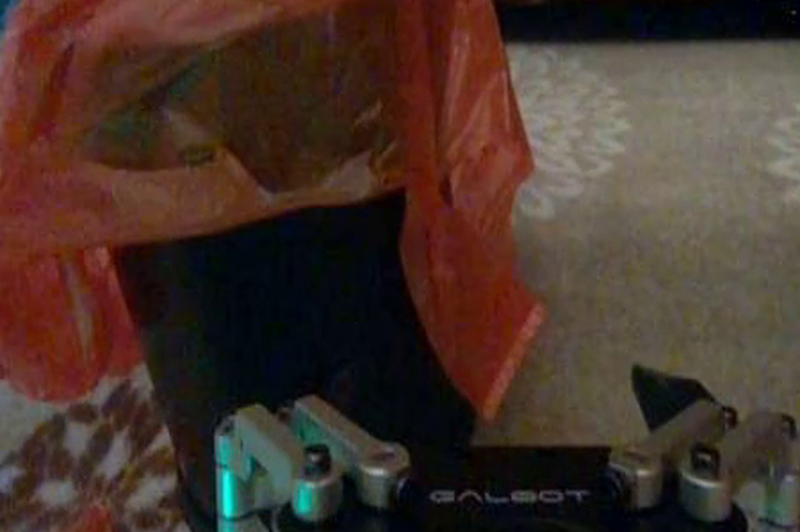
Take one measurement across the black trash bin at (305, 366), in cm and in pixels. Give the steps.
True span: about 15.7 cm
Edges: (160, 407), (425, 334)
Apparent span = sqrt((425 - 160)^2 + (407 - 334)^2) = 275 px
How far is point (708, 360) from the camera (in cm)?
45.8
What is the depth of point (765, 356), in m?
0.454
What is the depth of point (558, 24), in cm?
102.4
